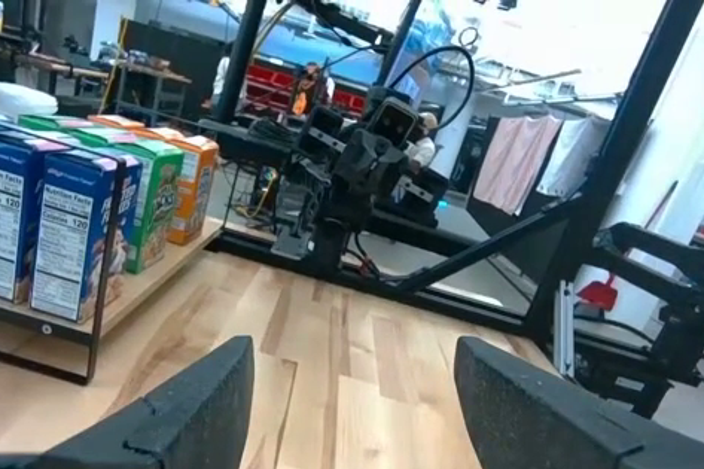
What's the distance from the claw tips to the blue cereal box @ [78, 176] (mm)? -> approx 282 millimeters
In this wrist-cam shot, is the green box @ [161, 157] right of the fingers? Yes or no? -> No.
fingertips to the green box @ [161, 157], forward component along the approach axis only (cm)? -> Around 37.1 centimeters to go.
